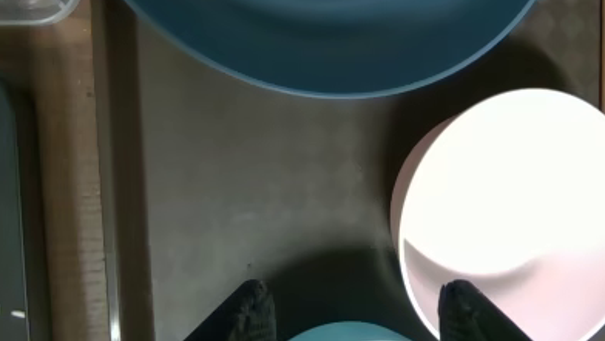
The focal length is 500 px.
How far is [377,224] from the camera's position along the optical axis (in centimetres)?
24.8

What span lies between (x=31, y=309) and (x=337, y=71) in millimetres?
163

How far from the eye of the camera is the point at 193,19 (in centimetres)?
19.3

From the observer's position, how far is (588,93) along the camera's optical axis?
0.257 m

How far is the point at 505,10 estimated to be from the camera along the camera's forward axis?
19.8cm

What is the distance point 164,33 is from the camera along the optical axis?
0.567ft

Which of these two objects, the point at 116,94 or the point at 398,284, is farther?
the point at 398,284

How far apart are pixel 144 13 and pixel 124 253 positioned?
0.110m

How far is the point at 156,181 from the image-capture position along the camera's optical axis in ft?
0.751

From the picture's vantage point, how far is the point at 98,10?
21.6 centimetres

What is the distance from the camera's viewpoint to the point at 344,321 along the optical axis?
25.2 cm

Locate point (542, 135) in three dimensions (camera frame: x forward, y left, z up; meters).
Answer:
(0.227, -0.114, 0.017)

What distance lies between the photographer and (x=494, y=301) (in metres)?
0.241

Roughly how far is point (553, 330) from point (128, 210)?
0.203 meters

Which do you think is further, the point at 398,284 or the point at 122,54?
the point at 398,284

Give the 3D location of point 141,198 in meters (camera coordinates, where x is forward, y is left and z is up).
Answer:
(0.229, 0.070, -0.012)

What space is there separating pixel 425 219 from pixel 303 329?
3.11 inches

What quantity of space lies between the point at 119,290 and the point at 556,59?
243mm

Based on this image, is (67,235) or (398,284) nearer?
(67,235)

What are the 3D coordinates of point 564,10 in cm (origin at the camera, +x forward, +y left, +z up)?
(24.9, -14.0, 8.5)

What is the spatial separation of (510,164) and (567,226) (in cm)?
4.6
